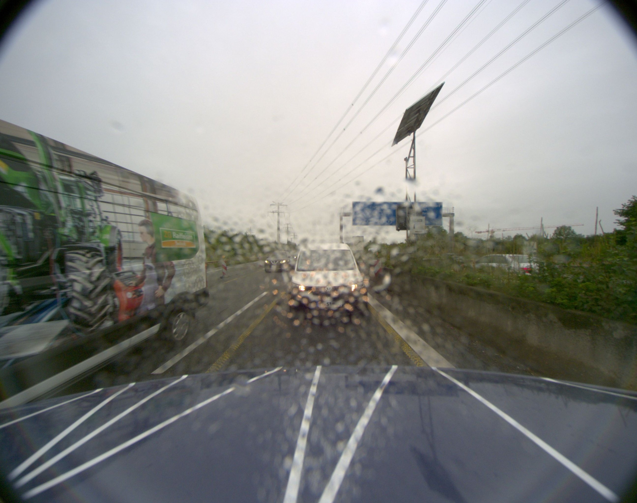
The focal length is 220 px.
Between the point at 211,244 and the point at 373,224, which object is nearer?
the point at 373,224

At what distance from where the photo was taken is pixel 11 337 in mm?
1695

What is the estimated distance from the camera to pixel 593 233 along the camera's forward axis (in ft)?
257

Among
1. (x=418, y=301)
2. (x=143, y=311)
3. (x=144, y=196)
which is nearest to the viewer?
(x=143, y=311)

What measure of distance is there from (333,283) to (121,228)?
3.60 meters

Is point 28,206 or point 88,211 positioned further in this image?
point 88,211

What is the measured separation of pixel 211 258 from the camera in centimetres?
3227

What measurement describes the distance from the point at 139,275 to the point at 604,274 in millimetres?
5629

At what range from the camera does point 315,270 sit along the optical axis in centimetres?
688

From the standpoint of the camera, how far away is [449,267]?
21.0 ft

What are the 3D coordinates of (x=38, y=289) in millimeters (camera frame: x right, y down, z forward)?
(-2356, 296, 1876)

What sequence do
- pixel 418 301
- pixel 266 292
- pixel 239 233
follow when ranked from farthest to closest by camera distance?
pixel 239 233 → pixel 266 292 → pixel 418 301

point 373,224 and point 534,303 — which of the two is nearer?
point 534,303

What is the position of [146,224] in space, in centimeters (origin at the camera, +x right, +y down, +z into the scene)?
(-242, -42, 313)

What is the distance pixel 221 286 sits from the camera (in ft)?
38.4

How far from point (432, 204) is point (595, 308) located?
42.0 metres

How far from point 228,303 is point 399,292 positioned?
5.71 metres

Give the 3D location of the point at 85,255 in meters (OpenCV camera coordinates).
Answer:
(-2.37, 0.02, 2.26)

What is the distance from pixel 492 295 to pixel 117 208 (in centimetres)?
582

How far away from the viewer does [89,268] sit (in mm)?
2269

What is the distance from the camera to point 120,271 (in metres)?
2.65

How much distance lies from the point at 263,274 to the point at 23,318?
15549 mm

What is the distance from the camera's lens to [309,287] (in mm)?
4817
